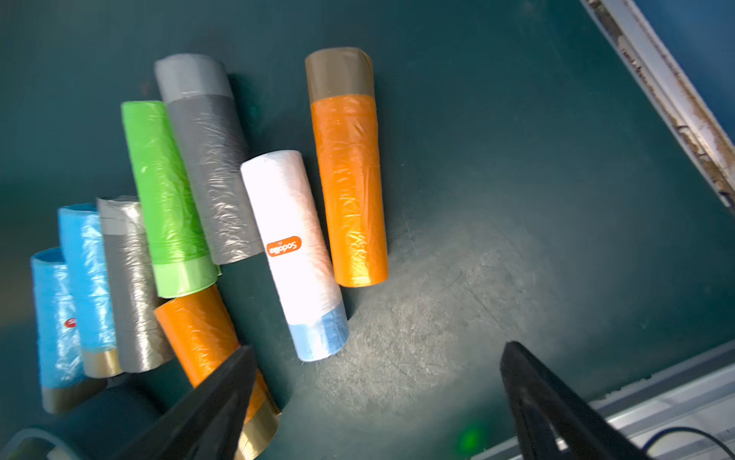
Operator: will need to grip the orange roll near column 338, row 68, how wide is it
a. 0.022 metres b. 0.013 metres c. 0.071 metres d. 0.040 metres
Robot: d.
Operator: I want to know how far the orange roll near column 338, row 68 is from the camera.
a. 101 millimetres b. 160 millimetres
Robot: b.
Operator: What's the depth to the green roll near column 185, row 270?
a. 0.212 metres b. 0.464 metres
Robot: a.
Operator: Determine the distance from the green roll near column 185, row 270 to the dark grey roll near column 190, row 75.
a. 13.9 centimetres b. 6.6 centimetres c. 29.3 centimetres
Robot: a.
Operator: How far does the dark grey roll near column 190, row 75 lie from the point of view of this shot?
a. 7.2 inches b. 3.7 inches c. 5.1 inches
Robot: a.
